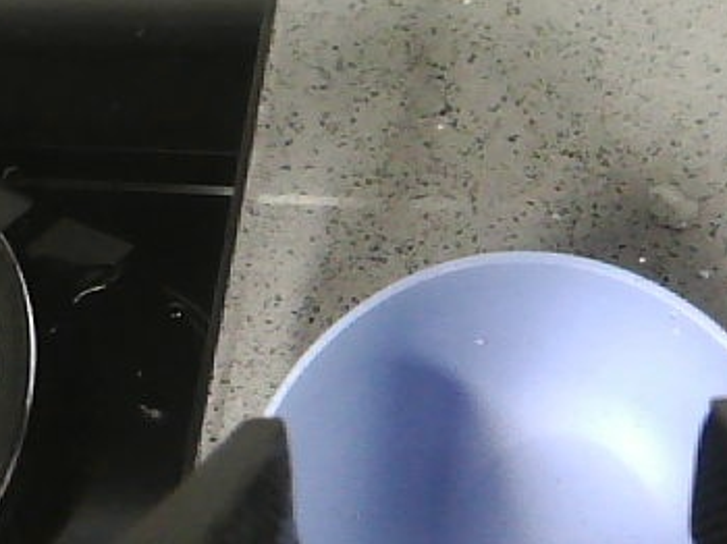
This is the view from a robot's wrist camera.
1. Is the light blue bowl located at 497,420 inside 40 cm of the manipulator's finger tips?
yes
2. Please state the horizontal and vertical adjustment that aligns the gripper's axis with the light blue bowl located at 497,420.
right 0.1 cm, down 9.9 cm
